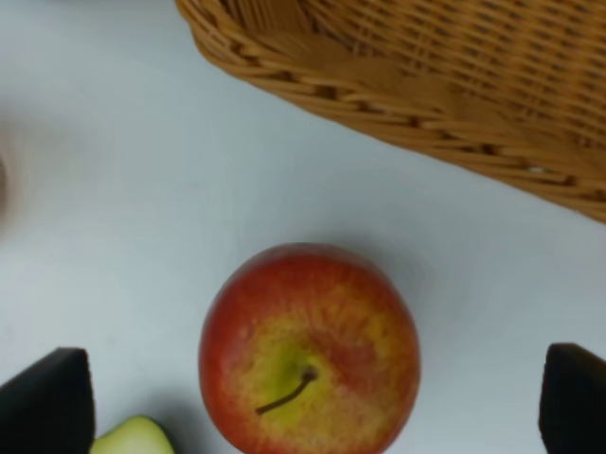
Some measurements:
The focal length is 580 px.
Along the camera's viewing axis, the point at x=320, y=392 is 7.4 inches out.
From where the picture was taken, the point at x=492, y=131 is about 7.6 inches away.
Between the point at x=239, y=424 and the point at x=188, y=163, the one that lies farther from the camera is the point at x=188, y=163.
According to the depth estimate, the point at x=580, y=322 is 10.2 inches from the camera.
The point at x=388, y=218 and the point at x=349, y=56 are 2.8 inches apart.
